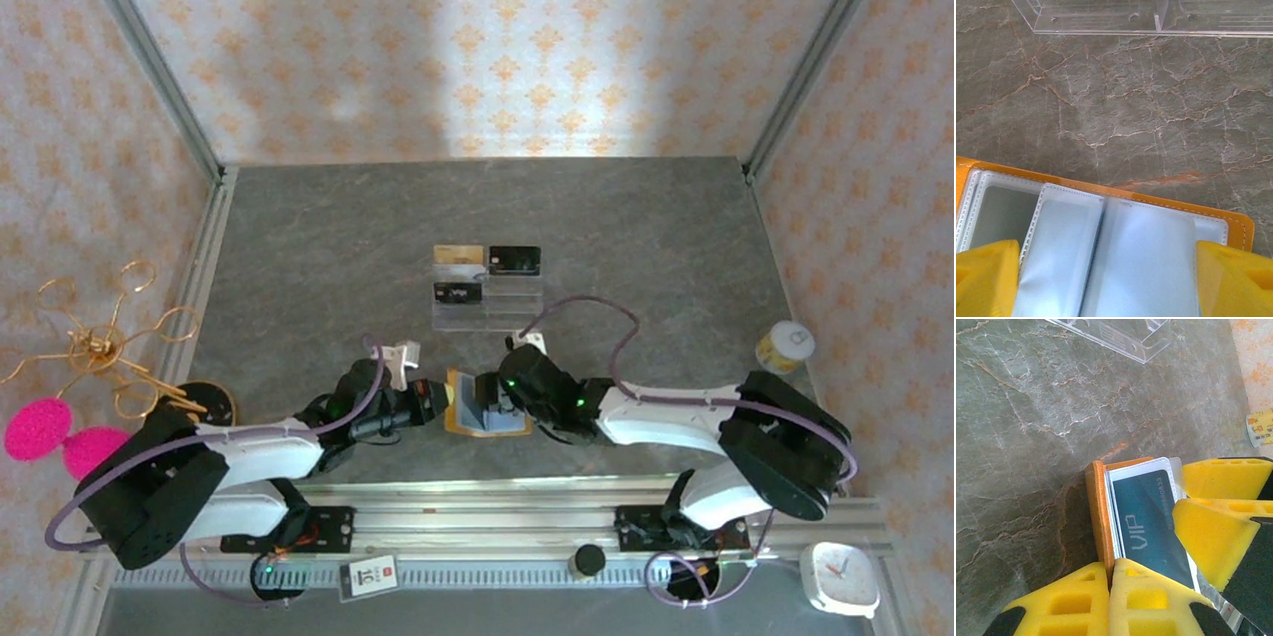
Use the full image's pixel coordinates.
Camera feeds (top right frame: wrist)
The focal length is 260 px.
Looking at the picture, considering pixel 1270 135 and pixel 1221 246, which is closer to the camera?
pixel 1221 246

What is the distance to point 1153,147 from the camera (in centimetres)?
14.3

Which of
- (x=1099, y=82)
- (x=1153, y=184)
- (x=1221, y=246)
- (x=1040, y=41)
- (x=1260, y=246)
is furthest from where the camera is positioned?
(x=1040, y=41)

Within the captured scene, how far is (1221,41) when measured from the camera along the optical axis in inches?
5.62

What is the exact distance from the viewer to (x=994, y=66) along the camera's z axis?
7.89 inches

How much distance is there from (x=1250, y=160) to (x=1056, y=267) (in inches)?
3.96

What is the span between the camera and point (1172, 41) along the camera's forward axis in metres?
0.153

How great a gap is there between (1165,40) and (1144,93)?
0.035 metres

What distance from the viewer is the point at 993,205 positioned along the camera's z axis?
0.372 feet

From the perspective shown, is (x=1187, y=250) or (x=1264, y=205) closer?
(x=1187, y=250)

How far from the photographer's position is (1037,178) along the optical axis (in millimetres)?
122

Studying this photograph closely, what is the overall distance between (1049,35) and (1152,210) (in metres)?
0.155

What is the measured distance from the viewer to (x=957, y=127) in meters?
0.200

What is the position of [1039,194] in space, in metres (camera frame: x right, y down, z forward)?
(-0.034, 0.016, 0.116)

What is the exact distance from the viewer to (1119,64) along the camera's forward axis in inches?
6.36

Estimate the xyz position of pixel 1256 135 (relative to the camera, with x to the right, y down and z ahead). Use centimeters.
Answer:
(6.9, -1.1, 12.7)

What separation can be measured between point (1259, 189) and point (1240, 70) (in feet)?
0.205
